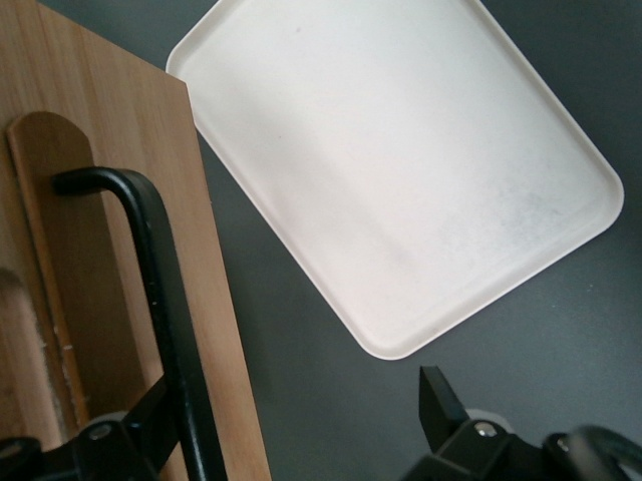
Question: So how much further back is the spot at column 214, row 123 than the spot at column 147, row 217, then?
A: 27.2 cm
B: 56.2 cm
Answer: A

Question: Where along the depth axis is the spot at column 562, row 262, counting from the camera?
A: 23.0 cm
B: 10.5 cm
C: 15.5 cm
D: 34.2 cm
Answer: D

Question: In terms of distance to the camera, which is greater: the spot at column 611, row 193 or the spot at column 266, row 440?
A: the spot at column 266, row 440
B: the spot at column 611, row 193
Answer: A

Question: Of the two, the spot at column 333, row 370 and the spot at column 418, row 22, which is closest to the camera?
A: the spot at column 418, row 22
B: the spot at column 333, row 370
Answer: A

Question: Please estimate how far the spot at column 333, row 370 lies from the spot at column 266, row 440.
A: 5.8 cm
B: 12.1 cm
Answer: B

